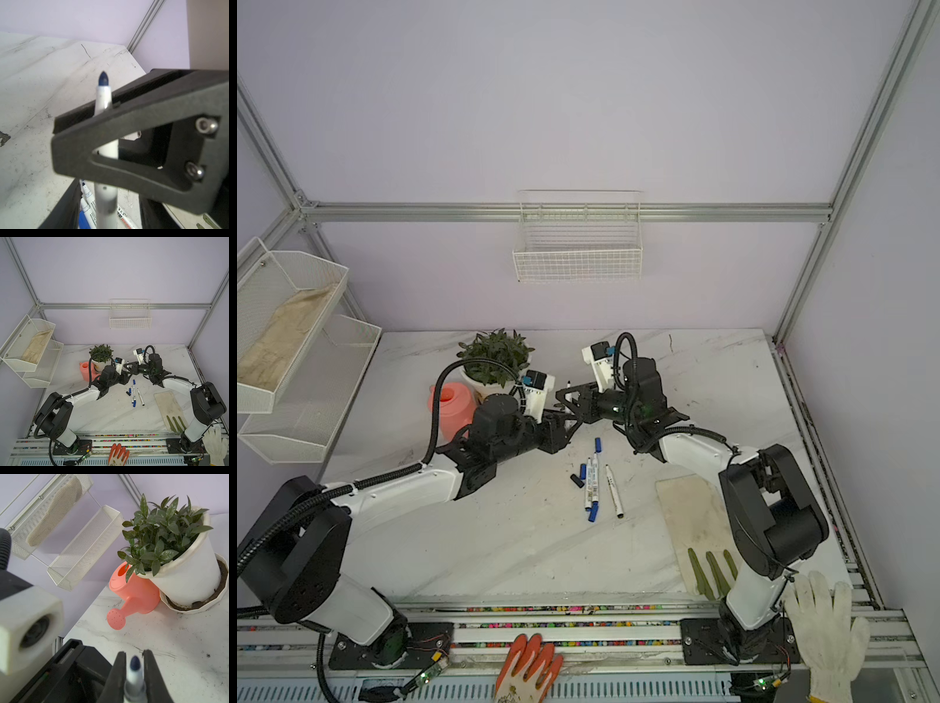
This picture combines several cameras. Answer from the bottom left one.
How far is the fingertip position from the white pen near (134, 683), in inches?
Roughly 1.0 inches.
